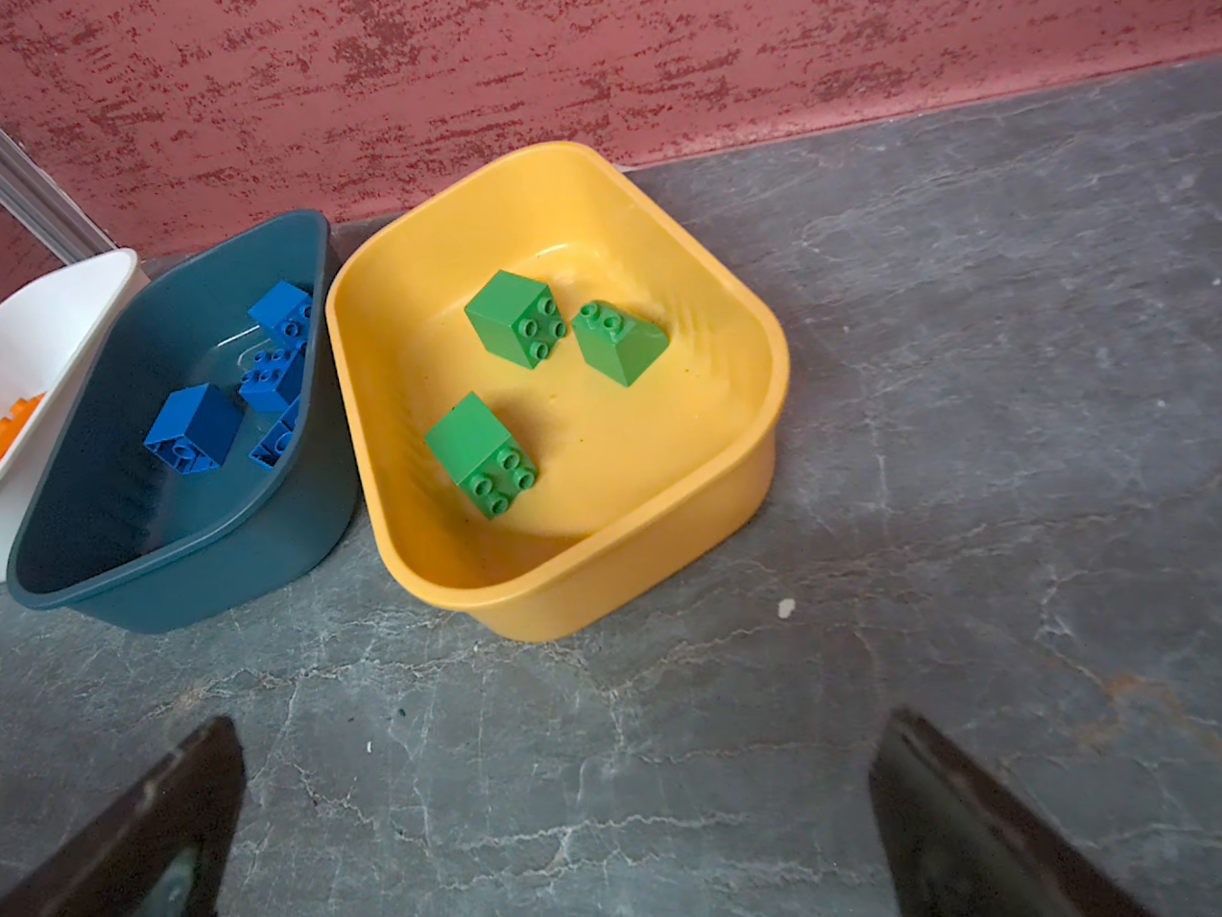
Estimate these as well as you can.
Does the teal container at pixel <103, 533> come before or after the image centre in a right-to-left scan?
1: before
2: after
2
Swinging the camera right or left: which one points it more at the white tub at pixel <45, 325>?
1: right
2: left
2
